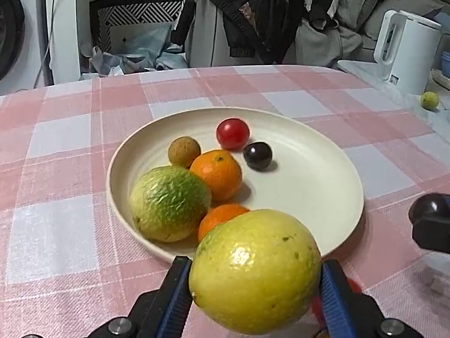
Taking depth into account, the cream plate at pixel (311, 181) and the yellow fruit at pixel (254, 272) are 0.188 metres apart.
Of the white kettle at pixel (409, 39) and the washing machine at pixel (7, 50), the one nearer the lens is the white kettle.
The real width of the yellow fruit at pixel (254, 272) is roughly 0.046 metres.
